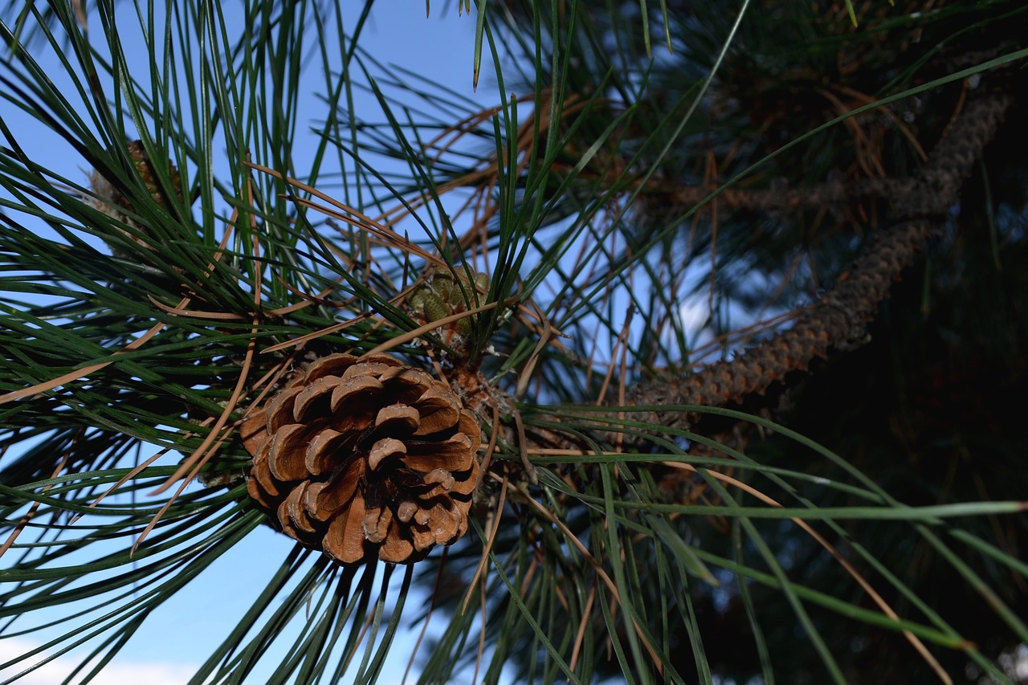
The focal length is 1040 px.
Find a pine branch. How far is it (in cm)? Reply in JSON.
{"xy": [849, 288], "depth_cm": 39.5}
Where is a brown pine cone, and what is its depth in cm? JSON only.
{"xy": [364, 458], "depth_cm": 28.3}
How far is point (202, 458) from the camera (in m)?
0.28
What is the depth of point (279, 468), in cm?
27.0
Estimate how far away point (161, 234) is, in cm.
28.2
